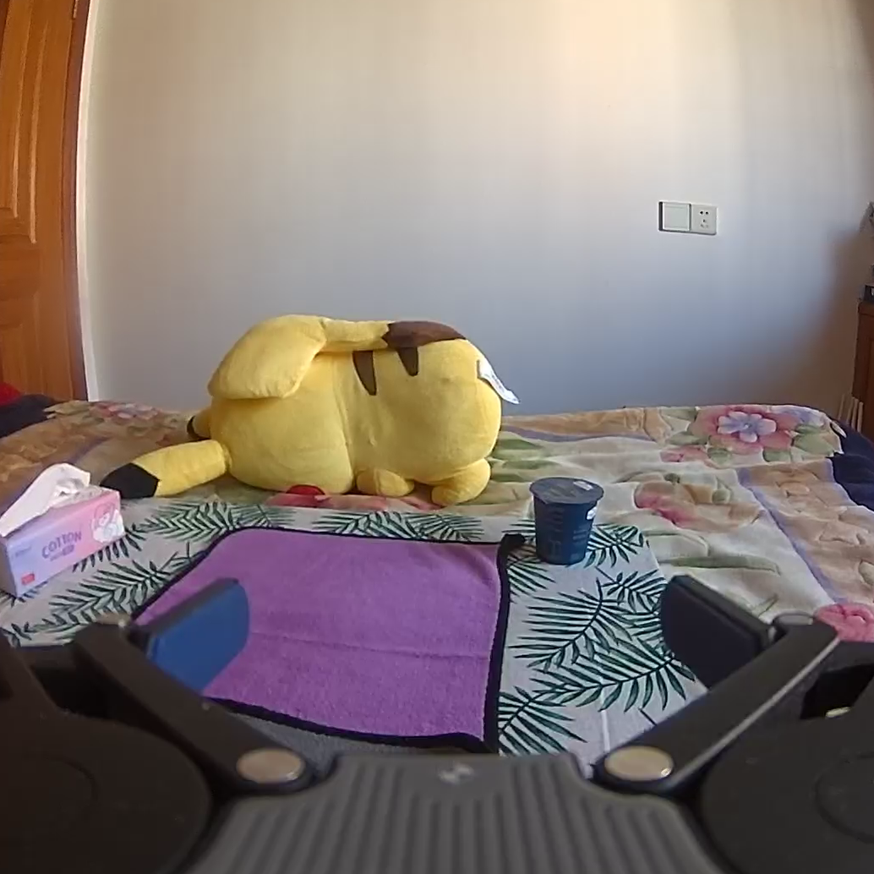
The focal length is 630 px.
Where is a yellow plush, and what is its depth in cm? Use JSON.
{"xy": [335, 405], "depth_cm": 77.5}
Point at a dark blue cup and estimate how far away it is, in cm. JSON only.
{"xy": [565, 505], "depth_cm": 55.5}
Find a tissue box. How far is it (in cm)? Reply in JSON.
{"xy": [53, 543], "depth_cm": 49.1}
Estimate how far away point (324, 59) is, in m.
1.59
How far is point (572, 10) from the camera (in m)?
1.49
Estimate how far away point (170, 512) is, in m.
0.66
